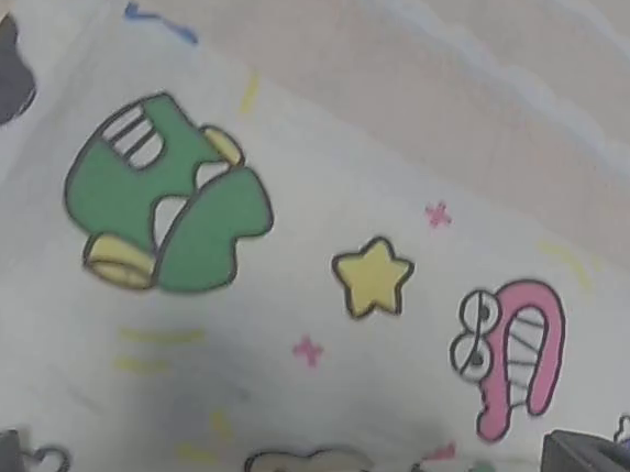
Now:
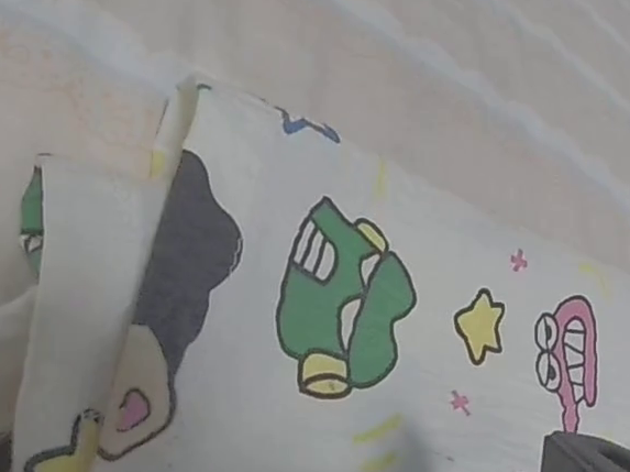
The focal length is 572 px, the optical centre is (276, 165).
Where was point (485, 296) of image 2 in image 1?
[383, 246]
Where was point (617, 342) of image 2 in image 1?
[594, 350]
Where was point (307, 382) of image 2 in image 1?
[94, 261]
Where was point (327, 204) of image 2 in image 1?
[166, 98]
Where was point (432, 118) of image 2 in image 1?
[379, 61]
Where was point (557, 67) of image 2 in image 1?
[591, 43]
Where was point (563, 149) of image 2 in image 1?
[574, 125]
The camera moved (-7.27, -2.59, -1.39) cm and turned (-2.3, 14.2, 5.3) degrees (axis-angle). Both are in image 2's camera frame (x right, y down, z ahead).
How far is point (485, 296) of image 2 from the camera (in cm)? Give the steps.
In image 1: (383, 246)
Lens distortion: too large to triangulate
Estimated depth ≈ 17.1 cm
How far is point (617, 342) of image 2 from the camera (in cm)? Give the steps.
In image 1: (594, 350)
Lens distortion: too large to triangulate
Estimated depth ≈ 20.4 cm
